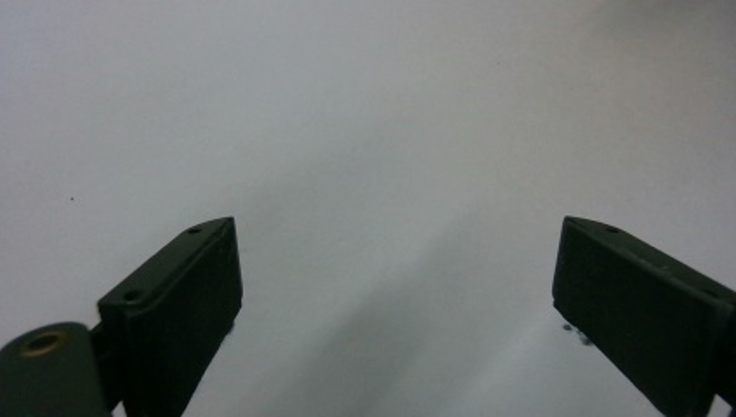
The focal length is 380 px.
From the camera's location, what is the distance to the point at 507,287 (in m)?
0.15

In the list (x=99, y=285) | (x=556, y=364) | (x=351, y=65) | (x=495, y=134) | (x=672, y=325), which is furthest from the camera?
(x=351, y=65)

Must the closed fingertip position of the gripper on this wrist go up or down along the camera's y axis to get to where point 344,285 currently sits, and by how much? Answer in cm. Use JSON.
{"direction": "down", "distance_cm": 2.5}

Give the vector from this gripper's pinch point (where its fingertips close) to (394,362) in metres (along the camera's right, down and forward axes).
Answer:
(0.001, 0.051, 0.029)

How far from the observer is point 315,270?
0.16m

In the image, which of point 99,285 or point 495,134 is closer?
point 99,285

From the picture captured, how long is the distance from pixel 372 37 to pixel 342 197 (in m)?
0.11

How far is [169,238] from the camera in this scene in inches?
6.76

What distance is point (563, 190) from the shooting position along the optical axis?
0.573 ft

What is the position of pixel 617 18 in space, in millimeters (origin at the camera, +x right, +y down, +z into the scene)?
(153, -117, 230)

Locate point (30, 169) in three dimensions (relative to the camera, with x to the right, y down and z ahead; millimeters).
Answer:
(-176, -21, 195)

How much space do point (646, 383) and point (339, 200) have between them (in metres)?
0.13

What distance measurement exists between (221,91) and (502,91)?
0.519 feet

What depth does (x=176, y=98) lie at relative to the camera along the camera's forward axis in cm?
21.5

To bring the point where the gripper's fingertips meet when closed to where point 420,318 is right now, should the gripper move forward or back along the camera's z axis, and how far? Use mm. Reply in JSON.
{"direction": "forward", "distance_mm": 36}

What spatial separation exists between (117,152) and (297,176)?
0.10 metres

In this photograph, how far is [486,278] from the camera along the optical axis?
0.16 metres

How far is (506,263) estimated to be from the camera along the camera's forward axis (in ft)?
0.52

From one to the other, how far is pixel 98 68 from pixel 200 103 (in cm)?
7.9

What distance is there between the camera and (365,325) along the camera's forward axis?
0.490 feet

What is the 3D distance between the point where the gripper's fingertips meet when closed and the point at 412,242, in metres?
0.05

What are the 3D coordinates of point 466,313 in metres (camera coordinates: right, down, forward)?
(0.039, 0.042, 0.150)

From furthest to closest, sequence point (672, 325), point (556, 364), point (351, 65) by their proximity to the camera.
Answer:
point (351, 65), point (556, 364), point (672, 325)

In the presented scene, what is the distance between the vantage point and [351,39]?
23.1cm

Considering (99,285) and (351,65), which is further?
(351,65)

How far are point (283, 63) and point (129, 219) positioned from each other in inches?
4.75

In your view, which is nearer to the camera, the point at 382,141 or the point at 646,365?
the point at 646,365
